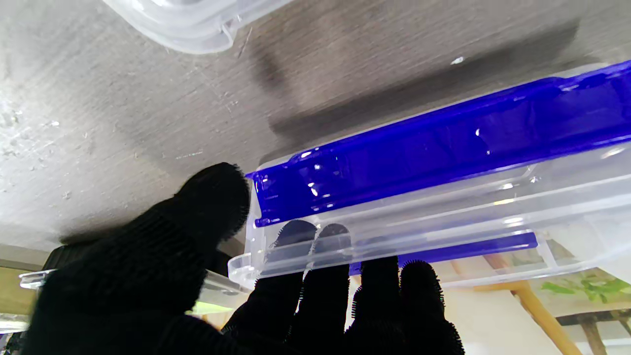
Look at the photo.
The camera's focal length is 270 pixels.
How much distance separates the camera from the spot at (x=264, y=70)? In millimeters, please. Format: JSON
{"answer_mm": 105}

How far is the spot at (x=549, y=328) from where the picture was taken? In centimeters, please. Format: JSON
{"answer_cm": 27.5}

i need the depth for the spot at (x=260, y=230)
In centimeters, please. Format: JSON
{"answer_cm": 12.0}

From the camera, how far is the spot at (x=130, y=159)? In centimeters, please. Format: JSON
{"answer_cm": 15.0}

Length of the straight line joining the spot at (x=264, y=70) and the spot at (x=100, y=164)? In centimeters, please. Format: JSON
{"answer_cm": 11.4}

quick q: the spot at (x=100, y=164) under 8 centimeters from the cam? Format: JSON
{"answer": false}

